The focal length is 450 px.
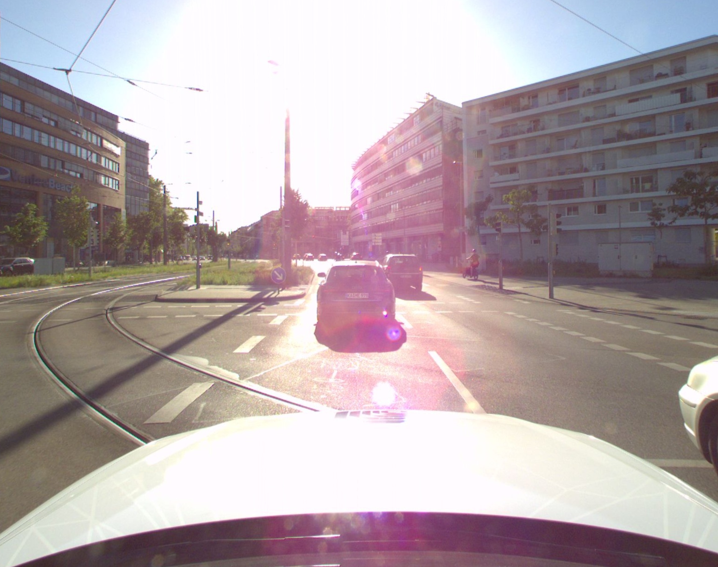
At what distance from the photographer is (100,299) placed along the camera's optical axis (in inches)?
716

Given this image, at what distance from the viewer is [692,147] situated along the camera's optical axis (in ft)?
137

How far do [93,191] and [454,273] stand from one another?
64.9m

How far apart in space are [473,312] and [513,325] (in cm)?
287

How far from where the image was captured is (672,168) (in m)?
42.6

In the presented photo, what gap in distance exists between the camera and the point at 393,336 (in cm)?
860

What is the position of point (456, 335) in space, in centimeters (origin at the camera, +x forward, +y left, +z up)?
(871, -188, -96)

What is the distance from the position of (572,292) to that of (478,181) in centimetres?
4218

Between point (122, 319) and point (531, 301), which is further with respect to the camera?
point (531, 301)

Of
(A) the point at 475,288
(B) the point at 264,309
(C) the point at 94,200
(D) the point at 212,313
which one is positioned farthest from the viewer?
(C) the point at 94,200

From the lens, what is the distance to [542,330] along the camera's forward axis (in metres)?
9.27

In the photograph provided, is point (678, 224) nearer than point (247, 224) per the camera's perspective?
Yes

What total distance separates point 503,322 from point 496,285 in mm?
13916

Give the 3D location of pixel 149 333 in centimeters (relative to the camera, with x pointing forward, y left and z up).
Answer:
(920, 418, -95)

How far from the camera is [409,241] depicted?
7731 cm

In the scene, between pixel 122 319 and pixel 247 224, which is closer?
pixel 122 319

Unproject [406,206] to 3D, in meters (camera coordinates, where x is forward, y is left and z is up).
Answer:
(76.46, -8.35, 13.22)

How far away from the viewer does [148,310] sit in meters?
14.7

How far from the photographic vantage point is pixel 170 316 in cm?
1202

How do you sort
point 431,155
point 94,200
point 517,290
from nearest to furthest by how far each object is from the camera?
point 517,290, point 431,155, point 94,200

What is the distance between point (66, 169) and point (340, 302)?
72.7 meters

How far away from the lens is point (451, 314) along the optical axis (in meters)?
12.4

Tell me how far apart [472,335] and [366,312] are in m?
2.23
